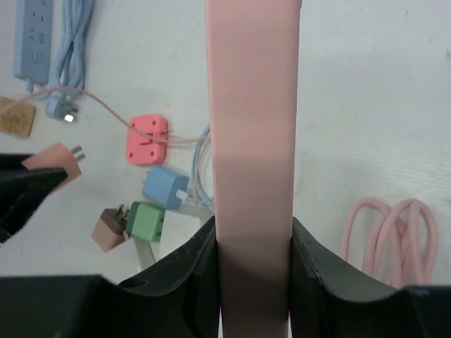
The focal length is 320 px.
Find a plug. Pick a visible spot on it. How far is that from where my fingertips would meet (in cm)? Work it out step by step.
Where the fingertips would meet: at (255, 224), depth ≈ 14.9 cm
Plug: at (109, 229), depth ≈ 40.0 cm
Ahead = object depth - fingertip depth = 40.0 - 14.9 = 25.1 cm
Right of the fingertips ≈ -18.7 cm
Down from the fingertips ≈ 3.8 cm
Total distance = sqrt(ahead^2 + right^2 + down^2) = sqrt(25.1^2 + (-18.7)^2 + 3.8^2) = 31.5 cm
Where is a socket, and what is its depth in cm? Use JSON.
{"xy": [34, 23], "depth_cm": 51.5}
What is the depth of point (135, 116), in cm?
41.6
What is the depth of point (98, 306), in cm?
4.0
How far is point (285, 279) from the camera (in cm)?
11.6
